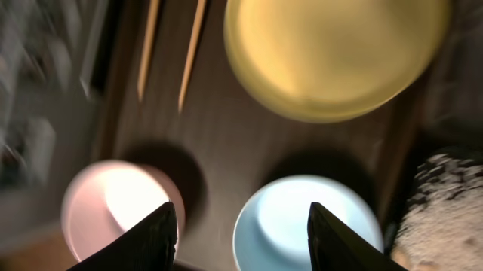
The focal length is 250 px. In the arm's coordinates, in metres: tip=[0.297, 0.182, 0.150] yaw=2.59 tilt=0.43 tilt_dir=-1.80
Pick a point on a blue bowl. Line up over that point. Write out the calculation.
Blue bowl: at (294, 219)
Spot straight below the gripper: (262, 165)
Gap right in the image ≈ 0.033 m
Gap up in the image ≈ -0.054 m
Image right, in the arm's axes = (cos(yaw), sin(yaw)) = (cos(2.59), sin(2.59)) = (-0.852, 0.524)
Image up, in the arm's axes = (-sin(yaw), cos(yaw)) = (-0.524, -0.852)
Move = gap right × image right + gap up × image up = 0.033 × (-0.852, 0.524) + (-0.054) × (-0.524, -0.852) = (0.000, 0.063) m
Target = tip + move = (0.297, 0.182) + (0.000, 0.063) = (0.297, 0.245) m
Length of the move = √(0.000² + 0.063²) = 0.063 m
Lined up before moving (within 0.02 m)? 0.063 ≥ 0.02, so no
